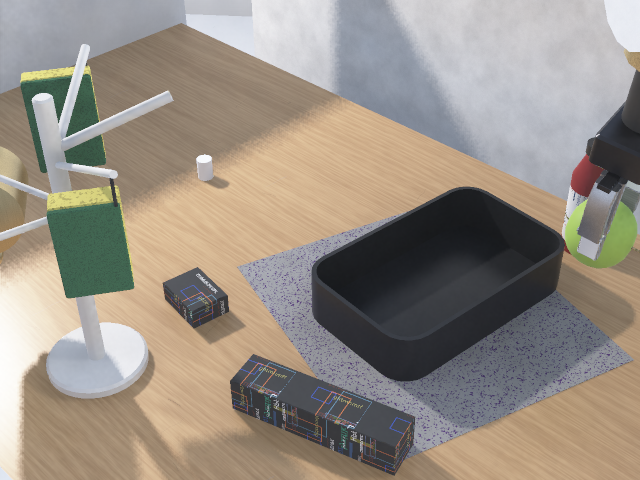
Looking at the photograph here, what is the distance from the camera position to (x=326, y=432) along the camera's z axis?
932mm

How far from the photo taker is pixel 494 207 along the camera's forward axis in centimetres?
119.0

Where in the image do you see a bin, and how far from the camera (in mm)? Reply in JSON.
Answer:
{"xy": [435, 281], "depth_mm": 1146}

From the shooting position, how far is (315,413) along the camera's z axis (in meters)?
0.927

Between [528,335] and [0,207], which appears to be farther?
[528,335]

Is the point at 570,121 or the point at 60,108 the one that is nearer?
the point at 60,108

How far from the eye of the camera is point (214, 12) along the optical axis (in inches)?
133.58

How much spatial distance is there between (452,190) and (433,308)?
174 mm

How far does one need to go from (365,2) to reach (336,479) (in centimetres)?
99.2

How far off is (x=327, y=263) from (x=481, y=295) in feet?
0.621

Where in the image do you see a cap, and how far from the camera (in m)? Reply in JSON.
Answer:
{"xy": [204, 167], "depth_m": 1.319}

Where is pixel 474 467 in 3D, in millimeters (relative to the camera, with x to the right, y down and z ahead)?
(151, 223, 925)

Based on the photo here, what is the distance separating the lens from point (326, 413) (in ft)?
3.039

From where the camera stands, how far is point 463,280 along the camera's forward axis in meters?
1.147

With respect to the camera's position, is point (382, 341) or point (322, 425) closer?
point (322, 425)

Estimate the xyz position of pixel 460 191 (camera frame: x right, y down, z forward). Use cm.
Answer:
(17.9, -6.2, 120.3)

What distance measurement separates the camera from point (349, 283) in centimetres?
114.4

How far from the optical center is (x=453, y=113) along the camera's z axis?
5.347 ft

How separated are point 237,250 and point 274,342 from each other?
0.178 meters
